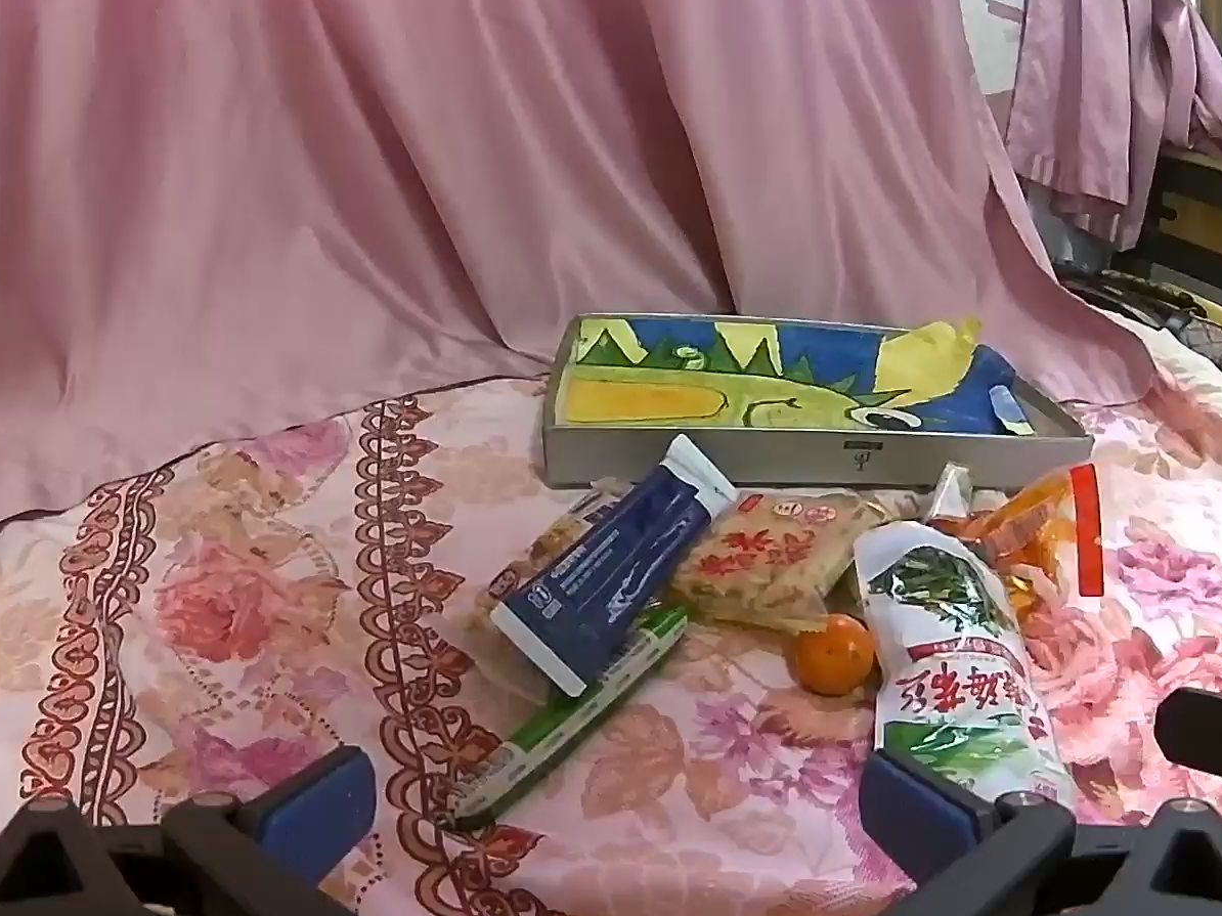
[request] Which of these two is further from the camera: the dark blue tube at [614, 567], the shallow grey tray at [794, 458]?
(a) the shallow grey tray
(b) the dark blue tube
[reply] (a) the shallow grey tray
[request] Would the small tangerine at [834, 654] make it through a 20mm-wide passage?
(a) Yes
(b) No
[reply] (b) No
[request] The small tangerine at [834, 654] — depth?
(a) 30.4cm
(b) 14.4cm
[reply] (a) 30.4cm
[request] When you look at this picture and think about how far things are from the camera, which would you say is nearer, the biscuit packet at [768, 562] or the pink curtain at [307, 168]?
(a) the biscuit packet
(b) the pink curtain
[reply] (a) the biscuit packet
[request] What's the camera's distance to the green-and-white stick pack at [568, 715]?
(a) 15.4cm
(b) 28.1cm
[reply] (b) 28.1cm
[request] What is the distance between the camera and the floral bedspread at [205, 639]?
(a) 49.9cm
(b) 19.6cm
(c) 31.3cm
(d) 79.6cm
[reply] (c) 31.3cm
